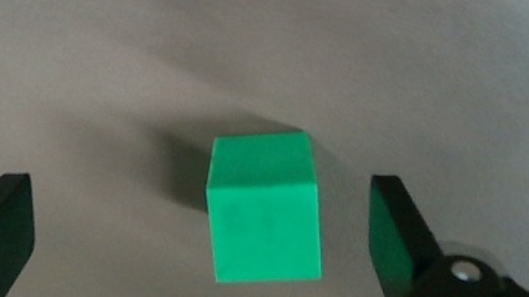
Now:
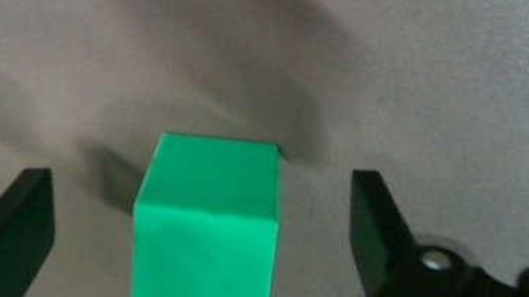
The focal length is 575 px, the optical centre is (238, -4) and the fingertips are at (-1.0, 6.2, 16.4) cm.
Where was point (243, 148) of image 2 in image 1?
[280, 137]
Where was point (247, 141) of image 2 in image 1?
[282, 131]
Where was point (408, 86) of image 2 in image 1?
[399, 68]
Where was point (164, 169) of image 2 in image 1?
[223, 161]
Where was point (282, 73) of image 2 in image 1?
[300, 70]
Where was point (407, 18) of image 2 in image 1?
[389, 15]
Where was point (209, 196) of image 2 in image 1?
[260, 175]
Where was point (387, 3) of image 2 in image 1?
[372, 6]
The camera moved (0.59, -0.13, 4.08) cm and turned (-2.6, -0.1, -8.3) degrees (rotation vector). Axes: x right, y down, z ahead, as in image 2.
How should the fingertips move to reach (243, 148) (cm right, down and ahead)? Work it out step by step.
In image 1: (280, 137)
Lens distortion: small
With the camera's turn undone = (280, 137) rotated by (2.6, 0.1, 8.3) degrees = (262, 114)
Shift in y = 114 − 148 = -34 px
Pixels from centre = 114 − (-4) = 118 px
Depth = (focal length × move down − pixels from centre × move ahead) ÷ shift = (575 × (-0.13) − 118 × 4.08) ÷ (-34) = (-74.75 − 481.44) ÷ (-34) = -556.19 ÷ (-34) = 16.4 cm
Right of the camera = (x − centre x) × depth ÷ focal length = (243 − 238) × 16.4 ÷ 575 = 0.1 cm
Down from the camera = (y − centre y) × depth ÷ focal length = (148 − (-4)) × 16.4 ÷ 575 = 4.3 cm
From the fingertips = (right, down, depth) − fingertips = (0.1, 4.3, 16.4) − (-1.0, 6.2, 16.4) = (1.1, -1.9, 0.0) cm
Between the fingers? no
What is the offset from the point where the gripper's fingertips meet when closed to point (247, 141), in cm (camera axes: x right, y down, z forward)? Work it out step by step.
In image 1: (282, 131)
Lens distortion: small
With the camera's turn undone = (282, 131) rotated by (2.6, 0.1, 8.3) degrees = (265, 109)
Shift in y = 109 − 141 = -32 px
Pixels from centre = 109 − (-4) = 113 px
Depth = (focal length × move down − pixels from centre × move ahead) ÷ shift = (575 × (-0.13) − 113 × 4.08) ÷ (-32) = (-74.75 − 461.04) ÷ (-32) = -535.79 ÷ (-32) = 16.7 cm
Right of the camera = (x − centre x) × depth ÷ focal length = (247 − 238) × 16.7 ÷ 575 = 0.3 cm
Down from the camera = (y − centre y) × depth ÷ focal length = (141 − (-4)) × 16.7 ÷ 575 = 4.2 cm
From the fingertips = (right, down, depth) − fingertips = (0.3, 4.2, 16.7) − (-1.0, 6.2, 16.4) = (1.3, -2.0, 0.3) cm
Between the fingers? no
